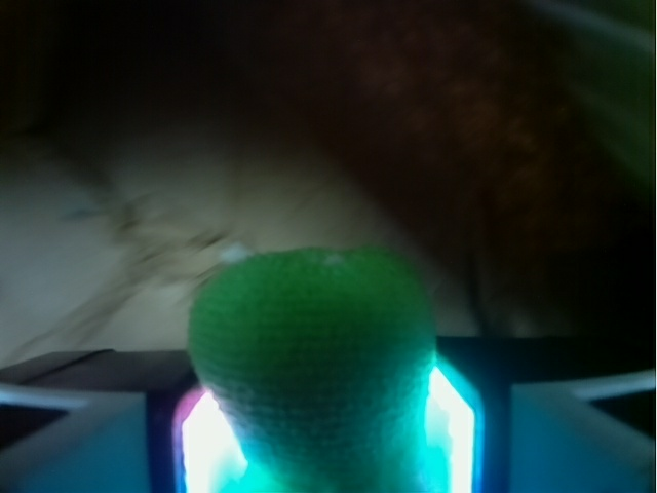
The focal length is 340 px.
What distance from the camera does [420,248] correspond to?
0.342ft

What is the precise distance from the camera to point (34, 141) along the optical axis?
93 millimetres

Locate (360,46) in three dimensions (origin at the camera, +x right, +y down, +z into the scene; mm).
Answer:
(15, -63, 101)

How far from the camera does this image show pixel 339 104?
104 millimetres

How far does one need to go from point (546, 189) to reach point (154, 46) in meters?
0.132

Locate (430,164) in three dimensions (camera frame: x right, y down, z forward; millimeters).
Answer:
(37, -27, 103)

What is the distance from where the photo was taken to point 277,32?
0.339ft

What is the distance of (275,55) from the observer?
0.342 feet

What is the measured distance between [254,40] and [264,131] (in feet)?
0.099

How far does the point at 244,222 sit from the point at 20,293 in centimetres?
6.5

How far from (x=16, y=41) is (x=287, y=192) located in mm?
101

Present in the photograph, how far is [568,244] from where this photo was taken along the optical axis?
0.104m

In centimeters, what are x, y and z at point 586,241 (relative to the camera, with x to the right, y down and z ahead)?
(8.9, -0.3, 10.3)

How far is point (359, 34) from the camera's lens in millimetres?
101

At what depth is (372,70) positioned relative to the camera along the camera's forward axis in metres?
0.102

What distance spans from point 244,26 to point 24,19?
7.4 cm

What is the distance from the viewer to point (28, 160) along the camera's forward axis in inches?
3.62

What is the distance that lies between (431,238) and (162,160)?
0.277ft
